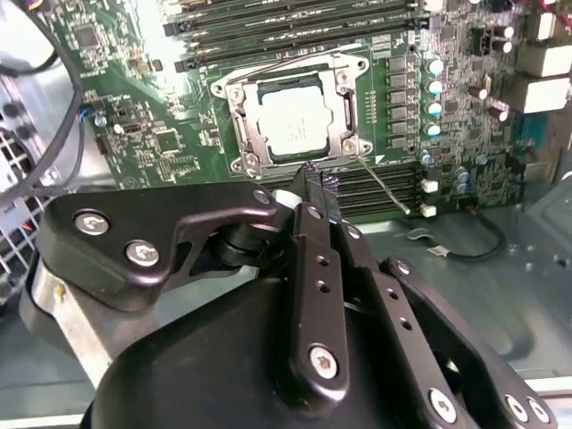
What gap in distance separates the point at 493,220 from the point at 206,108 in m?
0.218

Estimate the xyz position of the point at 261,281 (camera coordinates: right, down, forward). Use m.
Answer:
(-0.006, 0.017, 0.086)

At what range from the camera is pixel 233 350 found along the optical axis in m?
0.065

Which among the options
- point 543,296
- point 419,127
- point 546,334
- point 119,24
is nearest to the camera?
point 546,334

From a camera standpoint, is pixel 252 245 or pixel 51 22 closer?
pixel 252 245

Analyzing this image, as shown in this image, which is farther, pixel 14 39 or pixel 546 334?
pixel 14 39

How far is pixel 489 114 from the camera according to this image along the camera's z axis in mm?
237

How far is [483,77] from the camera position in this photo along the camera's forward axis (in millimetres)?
225

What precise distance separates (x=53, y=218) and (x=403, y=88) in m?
0.218

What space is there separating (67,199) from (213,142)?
0.609 feet

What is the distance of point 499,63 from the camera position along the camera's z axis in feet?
0.725

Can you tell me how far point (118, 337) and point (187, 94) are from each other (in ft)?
0.662

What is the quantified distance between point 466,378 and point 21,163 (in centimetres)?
30.8

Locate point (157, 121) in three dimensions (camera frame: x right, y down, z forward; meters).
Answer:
(-0.088, -0.064, 0.246)

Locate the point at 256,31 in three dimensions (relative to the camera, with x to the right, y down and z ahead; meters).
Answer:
(-0.017, -0.110, 0.213)

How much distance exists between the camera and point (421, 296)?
0.105 meters

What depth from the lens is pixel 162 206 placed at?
0.282 ft

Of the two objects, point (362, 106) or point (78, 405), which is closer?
point (78, 405)

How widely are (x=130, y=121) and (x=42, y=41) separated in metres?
0.075

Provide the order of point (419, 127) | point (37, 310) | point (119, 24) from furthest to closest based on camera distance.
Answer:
1. point (419, 127)
2. point (119, 24)
3. point (37, 310)

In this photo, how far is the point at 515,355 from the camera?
0.164 m

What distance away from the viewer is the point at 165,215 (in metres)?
0.084

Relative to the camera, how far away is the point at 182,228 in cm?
8.5
